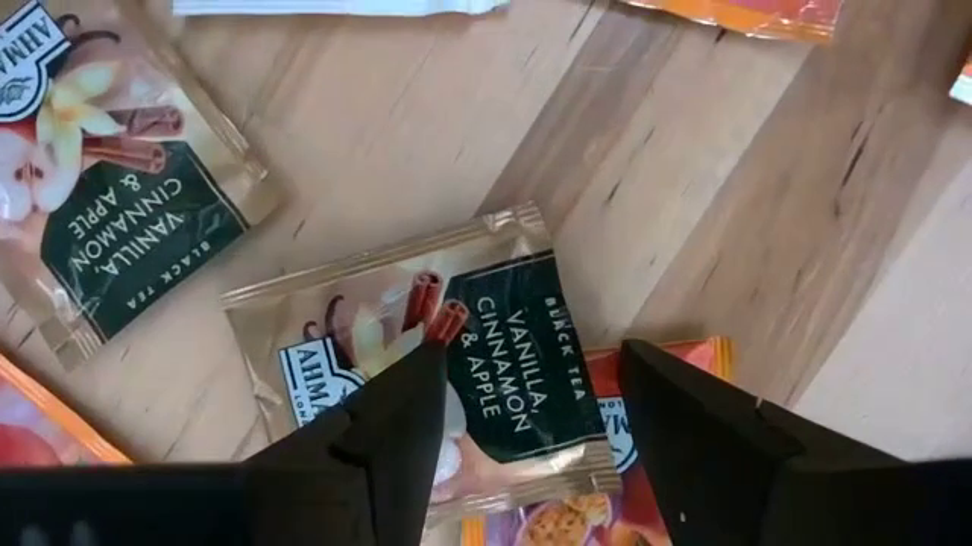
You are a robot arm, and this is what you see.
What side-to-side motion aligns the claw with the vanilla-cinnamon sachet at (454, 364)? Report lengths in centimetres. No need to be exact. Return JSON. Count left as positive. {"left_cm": 2}
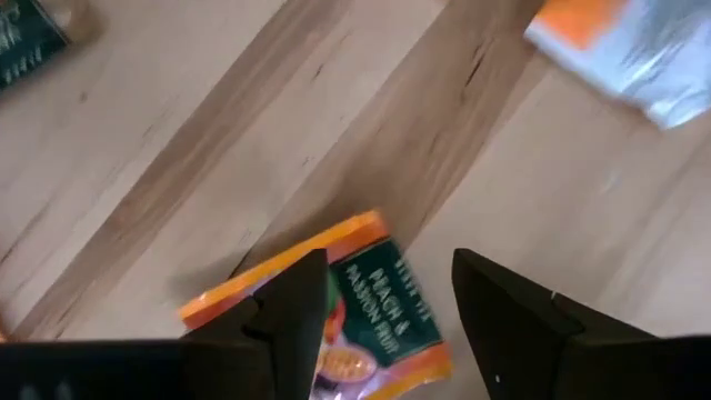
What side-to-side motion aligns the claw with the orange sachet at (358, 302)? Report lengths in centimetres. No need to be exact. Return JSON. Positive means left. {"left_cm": 1}
